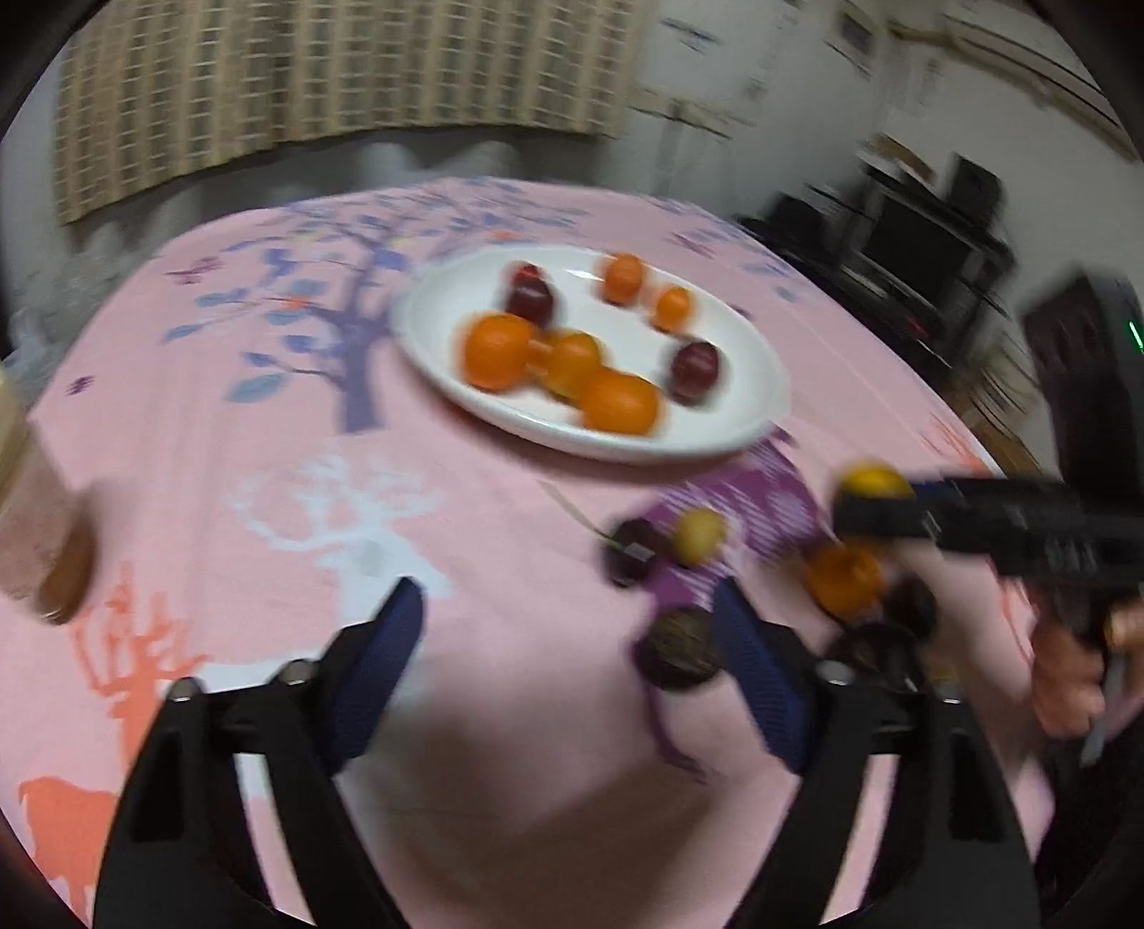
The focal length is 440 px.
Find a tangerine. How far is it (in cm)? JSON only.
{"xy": [494, 353], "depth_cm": 21.5}
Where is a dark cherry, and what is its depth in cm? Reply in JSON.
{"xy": [530, 301], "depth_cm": 25.7}
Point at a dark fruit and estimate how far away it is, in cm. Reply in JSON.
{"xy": [693, 379], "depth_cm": 24.4}
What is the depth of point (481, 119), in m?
0.75
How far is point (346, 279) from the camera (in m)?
0.32
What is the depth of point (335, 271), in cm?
32.3
